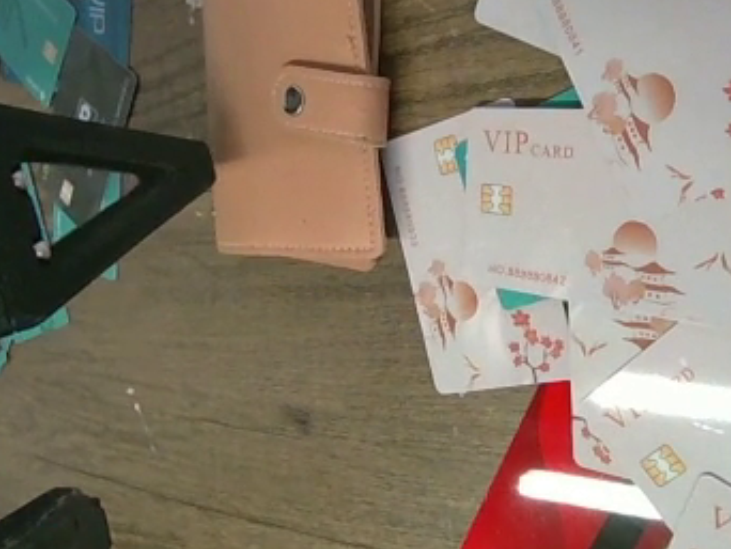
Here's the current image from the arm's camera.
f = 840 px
If this image were displayed mirrored, would the white VIP card @ 676,45 show up on the right or left half?
=> Left.
Would the centre of the photo get closer to the white VIP card @ 676,45 if the white VIP card @ 676,45 were nudged slightly leftward?
=> Yes.
